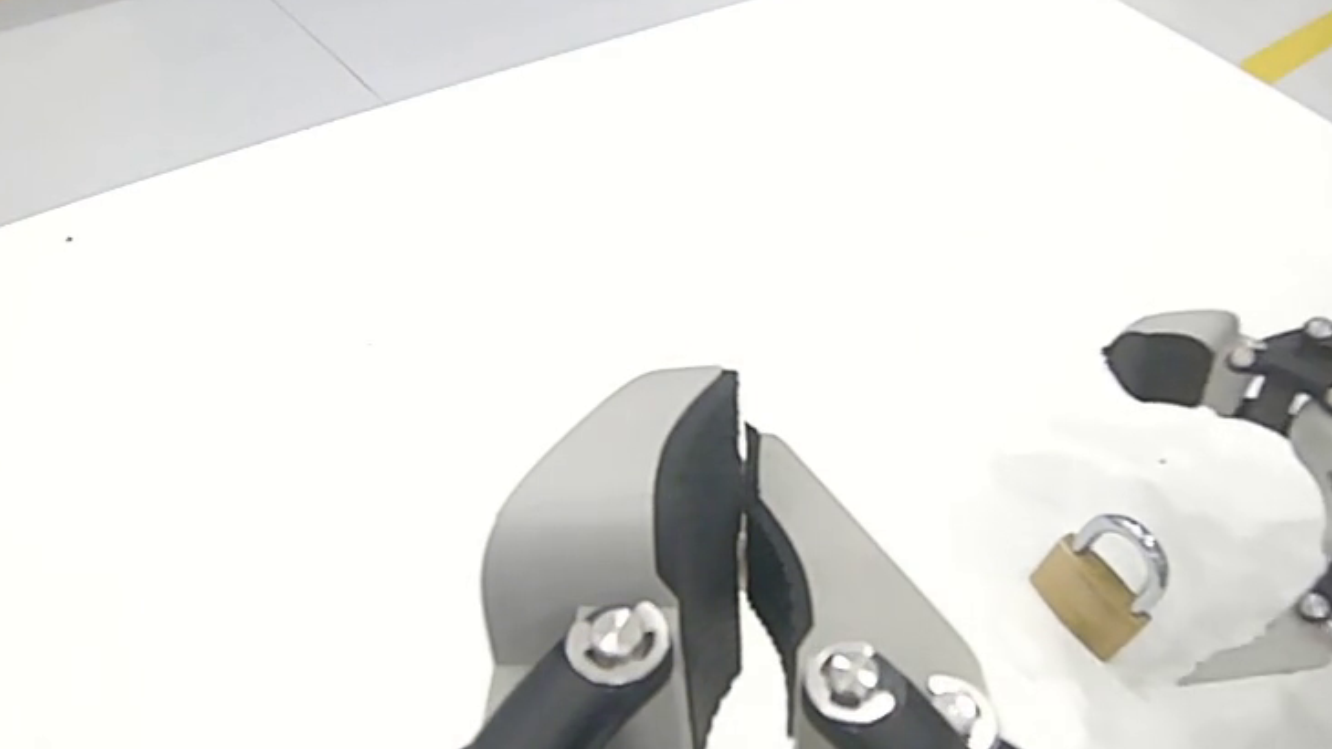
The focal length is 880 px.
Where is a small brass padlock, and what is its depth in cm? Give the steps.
Position in the image: (1078, 585)
Edge pixels: (1067, 538), (1148, 619)
Span in the image = sqrt((1148 - 1067)**2 + (619 - 538)**2) = 115 px
Real span ~ 4.2 cm
Distance from the camera = focal length * real span / span in the image = 880 * 4.2 / 115 = 32.1 cm
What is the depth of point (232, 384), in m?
0.369
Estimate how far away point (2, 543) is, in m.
0.312
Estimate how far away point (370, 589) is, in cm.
32.3
